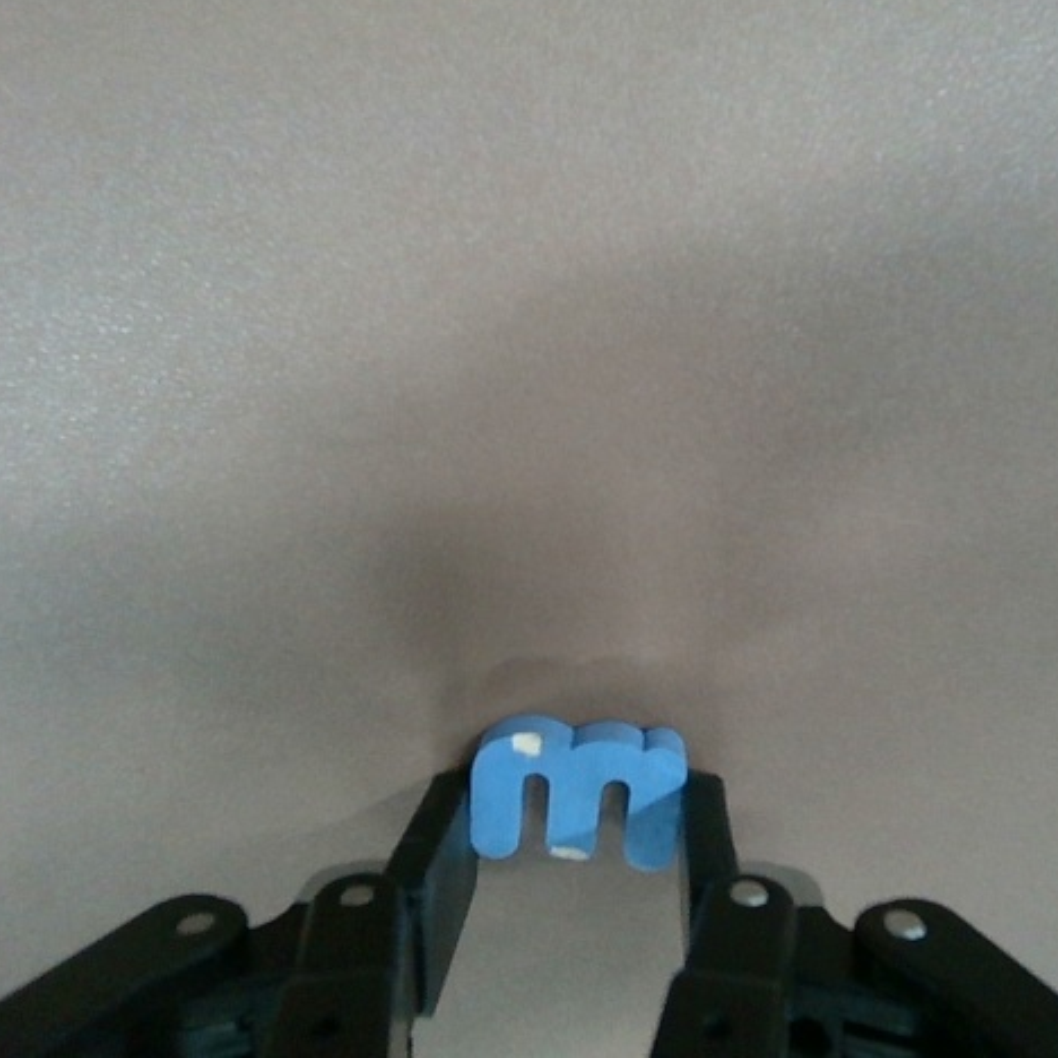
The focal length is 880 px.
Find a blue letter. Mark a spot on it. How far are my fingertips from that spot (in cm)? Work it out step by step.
Where the fingertips would meet: pixel (573, 856), depth ≈ 16.4 cm
Blue letter: pixel (577, 790), depth ≈ 14.7 cm
Forward = object depth − fingertip depth = 14.7 − 16.4 = -1.7 cm
Right of the fingertips ≈ 0.2 cm
Down from the fingertips ≈ -1.8 cm
Straight-line distance = √(forward² + right² + down²) = √((-1.7)² + 0.2² + (-1.8)²) = 2.5 cm
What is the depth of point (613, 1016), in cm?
16.6
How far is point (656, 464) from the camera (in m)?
0.144
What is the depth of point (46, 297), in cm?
13.5
